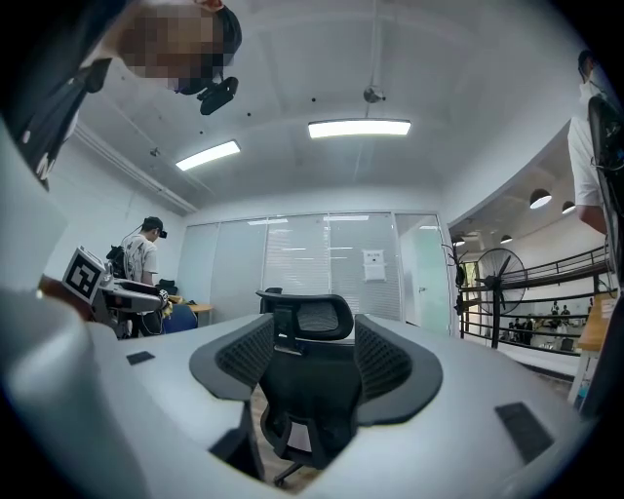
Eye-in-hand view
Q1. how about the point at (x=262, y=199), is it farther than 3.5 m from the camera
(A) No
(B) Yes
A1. A

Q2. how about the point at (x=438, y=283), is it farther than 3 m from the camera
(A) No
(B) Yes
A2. A

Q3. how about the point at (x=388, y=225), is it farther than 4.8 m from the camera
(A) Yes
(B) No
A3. B

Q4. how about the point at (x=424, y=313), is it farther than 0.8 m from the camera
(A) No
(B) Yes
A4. B

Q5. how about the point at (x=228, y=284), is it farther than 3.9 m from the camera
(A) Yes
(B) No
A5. B

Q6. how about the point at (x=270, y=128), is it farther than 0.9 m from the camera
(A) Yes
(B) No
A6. A

